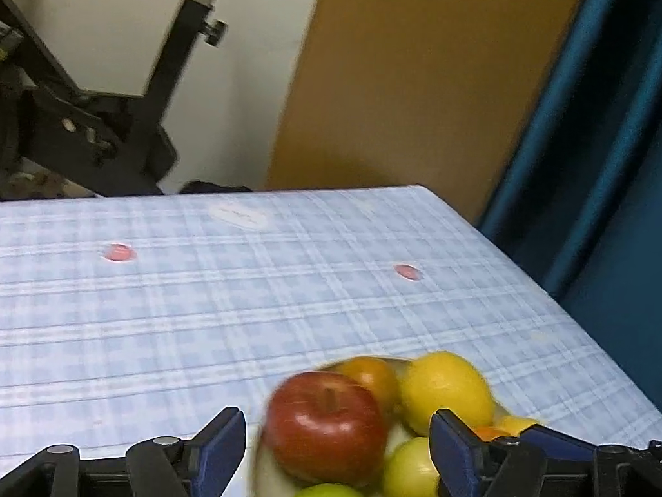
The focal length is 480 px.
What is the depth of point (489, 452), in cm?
10.4
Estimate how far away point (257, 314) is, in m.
0.363
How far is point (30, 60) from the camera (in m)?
0.801
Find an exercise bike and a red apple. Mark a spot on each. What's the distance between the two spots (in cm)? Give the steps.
Exercise bike: at (6, 108), depth ≈ 85.1 cm
Red apple: at (324, 422), depth ≈ 22.8 cm
Offset in the image plane ≈ 90.4 cm
Depth offset = 85.1 − 22.8 = 62.3 cm
Straight-line distance = √(offset in the image plane² + depth offset²) = √(90.4² + 62.3²) = 109.8 cm
